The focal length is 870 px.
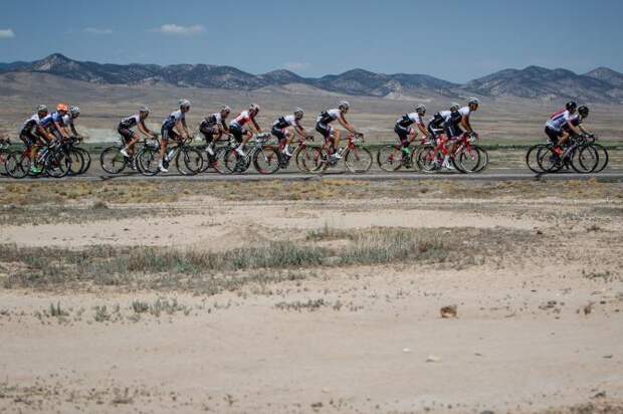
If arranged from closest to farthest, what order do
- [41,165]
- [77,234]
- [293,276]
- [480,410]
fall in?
[480,410] → [293,276] → [77,234] → [41,165]

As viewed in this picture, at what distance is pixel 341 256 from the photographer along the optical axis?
11.4m

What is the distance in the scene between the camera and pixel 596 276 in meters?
10.0

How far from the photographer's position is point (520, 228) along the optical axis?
13992 millimetres

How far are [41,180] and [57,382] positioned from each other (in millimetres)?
18379

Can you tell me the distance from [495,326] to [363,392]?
2.23 meters

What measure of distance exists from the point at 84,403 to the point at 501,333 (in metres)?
3.71

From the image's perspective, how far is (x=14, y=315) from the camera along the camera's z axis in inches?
343

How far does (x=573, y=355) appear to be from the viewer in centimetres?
704

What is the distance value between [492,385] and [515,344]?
1.13 metres

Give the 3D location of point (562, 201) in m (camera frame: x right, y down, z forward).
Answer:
(5.20, -0.11, 18.05)

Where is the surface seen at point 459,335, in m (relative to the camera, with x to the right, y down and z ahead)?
(1.32, 1.14, 7.73)

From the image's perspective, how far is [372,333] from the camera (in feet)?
26.0

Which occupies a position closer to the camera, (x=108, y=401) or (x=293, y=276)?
(x=108, y=401)

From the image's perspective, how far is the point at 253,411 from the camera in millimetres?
6004

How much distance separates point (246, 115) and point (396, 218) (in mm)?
9028

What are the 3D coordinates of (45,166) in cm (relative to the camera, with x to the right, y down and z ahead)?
(-754, -116, 2469)

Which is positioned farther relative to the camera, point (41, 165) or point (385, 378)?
point (41, 165)

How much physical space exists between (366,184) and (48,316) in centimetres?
1418

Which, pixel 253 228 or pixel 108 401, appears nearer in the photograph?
pixel 108 401

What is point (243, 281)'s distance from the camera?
10125 millimetres

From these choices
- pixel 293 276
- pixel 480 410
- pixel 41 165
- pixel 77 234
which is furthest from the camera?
pixel 41 165

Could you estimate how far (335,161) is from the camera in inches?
971
